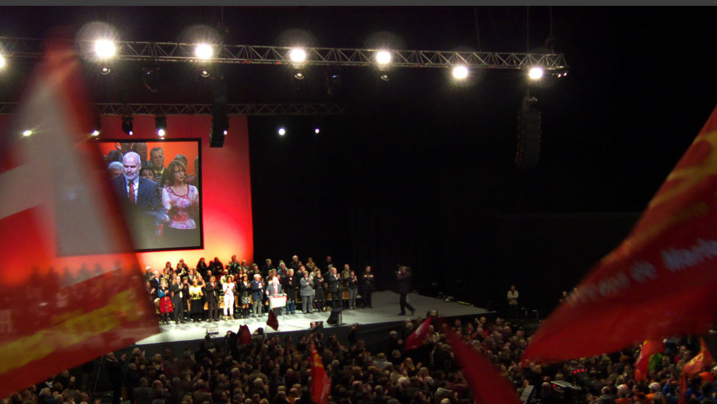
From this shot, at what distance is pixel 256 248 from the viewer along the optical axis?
2216 centimetres

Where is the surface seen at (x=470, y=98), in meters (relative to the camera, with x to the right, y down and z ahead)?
(2.50, -2.29, 17.68)

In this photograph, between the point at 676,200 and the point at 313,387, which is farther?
the point at 313,387

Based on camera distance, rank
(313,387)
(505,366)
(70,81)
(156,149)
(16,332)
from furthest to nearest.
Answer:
1. (156,149)
2. (505,366)
3. (313,387)
4. (70,81)
5. (16,332)

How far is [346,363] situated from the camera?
12807mm

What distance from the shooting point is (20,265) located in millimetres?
3869

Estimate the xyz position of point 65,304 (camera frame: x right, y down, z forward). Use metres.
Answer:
(-1.45, 0.51, 3.82)

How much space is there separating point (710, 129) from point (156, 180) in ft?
54.5

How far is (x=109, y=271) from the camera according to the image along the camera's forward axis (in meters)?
3.96

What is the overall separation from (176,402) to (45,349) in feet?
23.8

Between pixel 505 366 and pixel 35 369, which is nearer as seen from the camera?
pixel 35 369

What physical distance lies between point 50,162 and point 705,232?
12.2 feet

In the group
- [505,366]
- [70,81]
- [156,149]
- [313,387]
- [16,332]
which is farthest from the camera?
[156,149]

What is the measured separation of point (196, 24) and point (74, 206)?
9.07 meters

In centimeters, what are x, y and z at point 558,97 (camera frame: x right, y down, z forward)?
(414, -216, 1658)

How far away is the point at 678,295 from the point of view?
182 inches

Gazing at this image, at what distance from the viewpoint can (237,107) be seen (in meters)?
21.2

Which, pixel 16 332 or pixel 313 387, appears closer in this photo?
pixel 16 332

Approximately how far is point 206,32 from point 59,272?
9388 mm

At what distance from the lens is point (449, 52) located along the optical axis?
13863 millimetres

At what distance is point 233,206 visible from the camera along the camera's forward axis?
2165 cm

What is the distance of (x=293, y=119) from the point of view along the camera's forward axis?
22247 mm

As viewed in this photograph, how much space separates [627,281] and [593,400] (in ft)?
18.3
